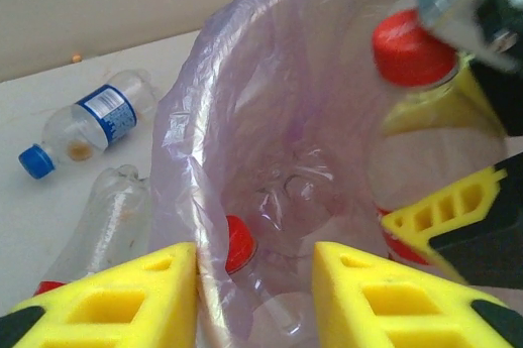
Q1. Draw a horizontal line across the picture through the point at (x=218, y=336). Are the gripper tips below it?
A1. no

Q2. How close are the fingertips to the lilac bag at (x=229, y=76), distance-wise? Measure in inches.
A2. about 3.2 in

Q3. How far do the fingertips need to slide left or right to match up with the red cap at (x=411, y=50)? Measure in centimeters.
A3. right by 5.7 cm

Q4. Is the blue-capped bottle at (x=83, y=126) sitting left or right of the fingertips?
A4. left

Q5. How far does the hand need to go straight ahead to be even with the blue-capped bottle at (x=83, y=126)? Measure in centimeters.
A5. about 28.7 cm

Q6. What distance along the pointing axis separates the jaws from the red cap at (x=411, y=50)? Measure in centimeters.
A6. about 7.1 cm

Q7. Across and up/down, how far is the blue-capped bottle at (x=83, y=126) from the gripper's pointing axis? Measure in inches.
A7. left by 6.8 in and down by 4.4 in

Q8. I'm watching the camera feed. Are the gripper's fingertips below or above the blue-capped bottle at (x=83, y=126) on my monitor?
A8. below

